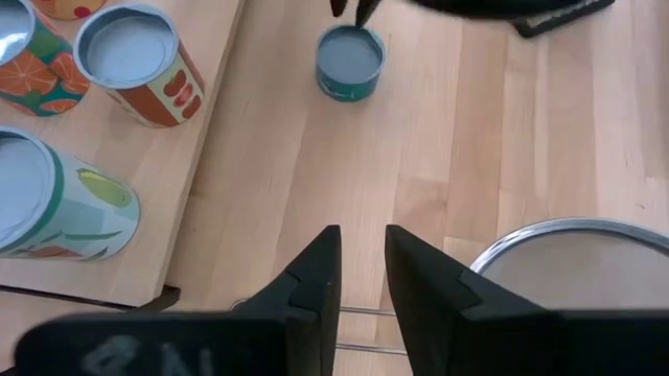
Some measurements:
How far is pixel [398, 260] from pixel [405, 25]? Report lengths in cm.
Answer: roughly 33.0 centimetres
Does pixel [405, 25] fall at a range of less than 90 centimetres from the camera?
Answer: yes
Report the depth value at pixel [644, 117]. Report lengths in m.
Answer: roughly 0.338 metres
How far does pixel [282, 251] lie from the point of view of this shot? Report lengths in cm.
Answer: roughly 28.3 centimetres
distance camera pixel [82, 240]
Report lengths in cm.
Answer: roughly 19.3 centimetres
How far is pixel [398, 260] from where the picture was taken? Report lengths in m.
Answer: roughly 0.089 metres
